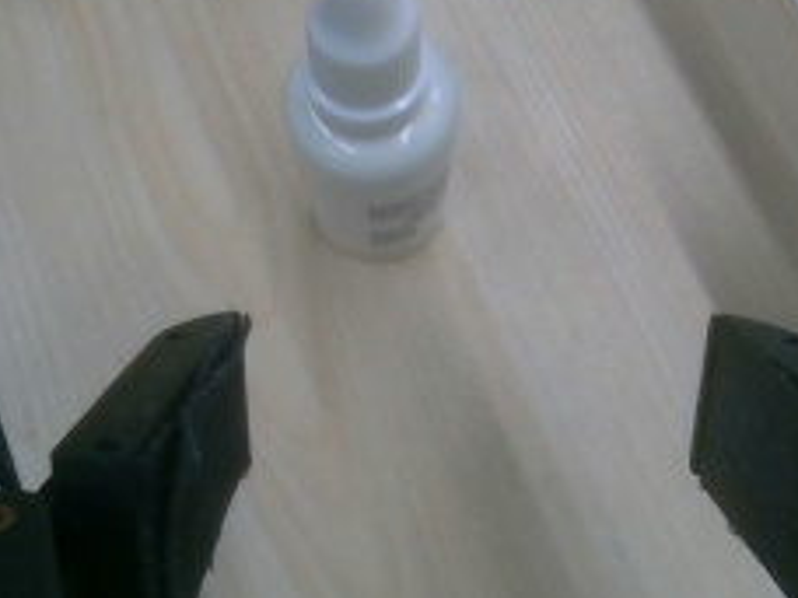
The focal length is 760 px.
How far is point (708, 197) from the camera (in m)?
0.179
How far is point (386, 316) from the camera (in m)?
0.173
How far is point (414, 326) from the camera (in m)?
0.173
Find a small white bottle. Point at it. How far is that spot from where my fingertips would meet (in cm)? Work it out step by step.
Where the fingertips would meet: pixel (460, 369), depth ≈ 11.2 cm
Small white bottle: pixel (372, 89), depth ≈ 11.9 cm
Forward = object depth - fingertip depth = 11.9 - 11.2 = 0.7 cm
Right of the fingertips ≈ -1.3 cm
Down from the fingertips ≈ -4.3 cm
Distance = √(forward² + right² + down²) = √(0.7² + (-1.3)² + (-4.3)²) = 4.5 cm
